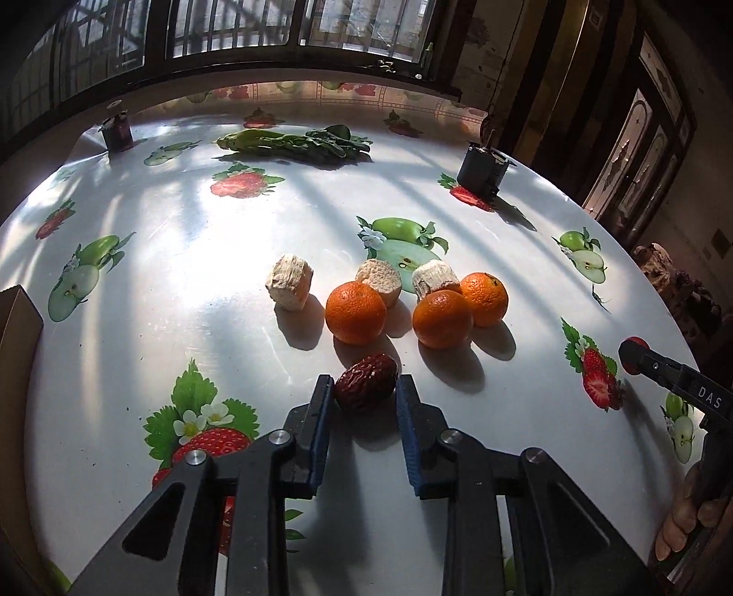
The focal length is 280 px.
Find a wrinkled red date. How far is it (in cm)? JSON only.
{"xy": [367, 383], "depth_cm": 11.6}
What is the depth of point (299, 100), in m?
0.410
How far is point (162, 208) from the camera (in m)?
0.194
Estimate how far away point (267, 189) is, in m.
0.234
